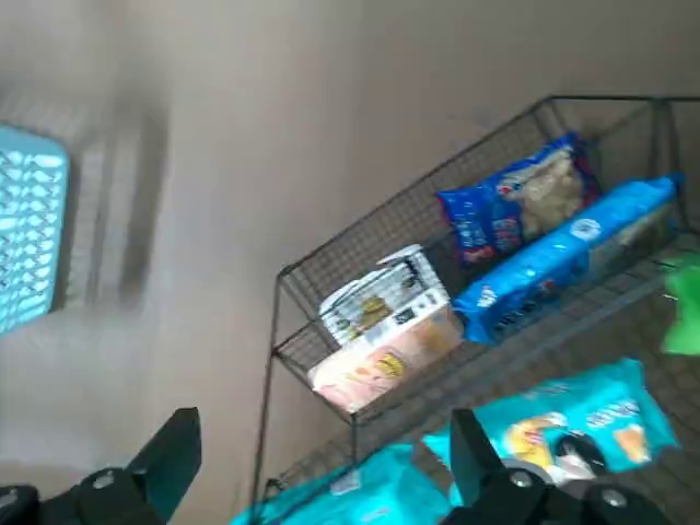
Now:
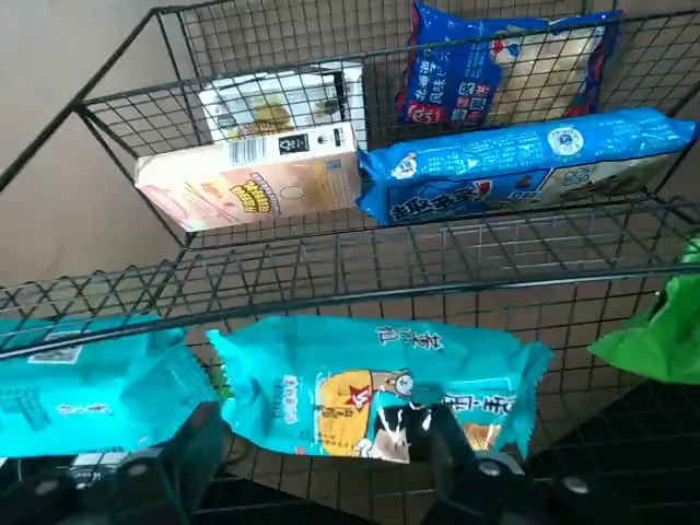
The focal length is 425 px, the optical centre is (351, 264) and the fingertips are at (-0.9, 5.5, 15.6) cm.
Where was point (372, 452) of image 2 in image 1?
[562, 475]
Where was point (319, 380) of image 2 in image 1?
[504, 436]
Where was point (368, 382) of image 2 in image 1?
[533, 426]
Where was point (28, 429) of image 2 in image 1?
out of view
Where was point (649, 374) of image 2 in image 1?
out of view
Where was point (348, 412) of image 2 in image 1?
[532, 450]
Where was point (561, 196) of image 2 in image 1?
[610, 264]
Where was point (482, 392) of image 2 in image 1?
[611, 404]
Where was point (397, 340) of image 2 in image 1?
[537, 396]
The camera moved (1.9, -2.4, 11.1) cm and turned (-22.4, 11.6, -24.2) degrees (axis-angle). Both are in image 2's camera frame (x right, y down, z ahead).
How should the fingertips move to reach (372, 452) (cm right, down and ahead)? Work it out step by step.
Match in image 1: (562, 475)
Lens distortion: small
Without the rotation = (562, 475) rotated by (22.4, -11.6, 24.2) degrees = (393, 330)
Shift in y = 330 − 452 = -122 px
Pixels from centre = 330 − 264 = 66 px
Depth = (focal length × move down − pixels from centre × move ahead) / shift = (425 × (-2.4) − 66 × 11.1) / (-122) = (-1020 − 732.6) / (-122) = -1752.6 / (-122) = 14.4 cm
Right of the camera = (x − centre x) × depth / focal length = (372 − 351) × 14.4 / 425 = 0.7 cm
Down from the camera = (y − centre y) × depth / focal length = (452 − 264) × 14.4 / 425 = 6.4 cm
From the fingertips = (right, down, depth) − fingertips = (0.7, 6.4, 14.4) − (-0.9, 5.5, 15.6) = (1.6, 0.9, -1.2) cm
Between the fingers? yes
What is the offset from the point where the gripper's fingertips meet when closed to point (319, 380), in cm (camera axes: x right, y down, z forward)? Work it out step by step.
Match in image 1: (504, 436)
Lens distortion: small
Without the rotation = (504, 436) rotated by (22.4, -11.6, 24.2) degrees = (364, 287)
Shift in y = 287 − 380 = -93 px
Pixels from centre = 287 − 264 = 23 px
Depth = (focal length × move down − pixels from centre × move ahead) / shift = (425 × (-2.4) − 23 × 11.1) / (-93) = (-1020 − 255.3) / (-93) = -1275.3 / (-93) = 13.7 cm
Right of the camera = (x − centre x) × depth / focal length = (319 − 351) × 13.7 / 425 = -1.0 cm
Down from the camera = (y − centre y) × depth / focal length = (380 − 264) × 13.7 / 425 = 3.7 cm
From the fingertips = (right, down, depth) − fingertips = (-1.0, 3.7, 13.7) − (-0.9, 5.5, 15.6) = (-0.1, -1.8, -1.9) cm
Between the fingers? no
